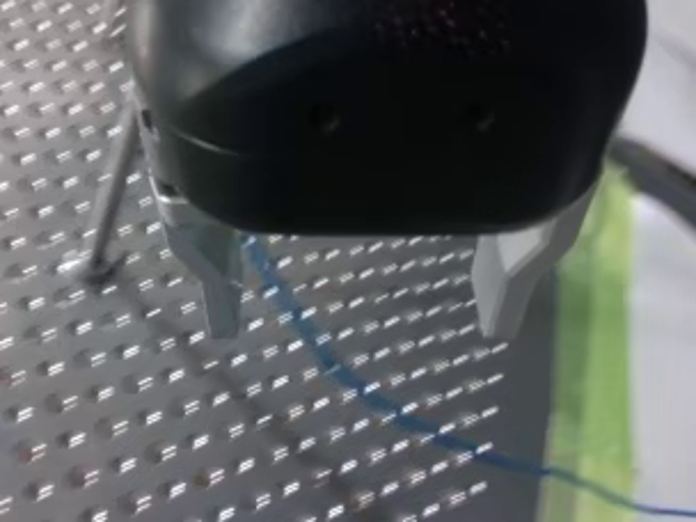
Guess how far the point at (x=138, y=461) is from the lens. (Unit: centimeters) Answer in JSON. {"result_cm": 24.5}
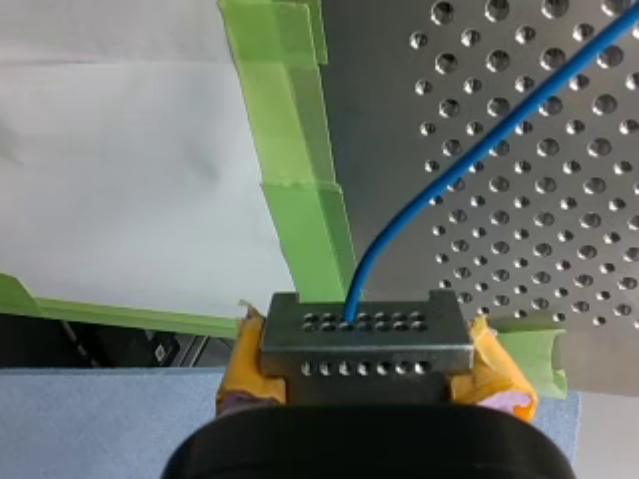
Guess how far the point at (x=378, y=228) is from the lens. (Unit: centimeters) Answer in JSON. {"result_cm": 31.7}
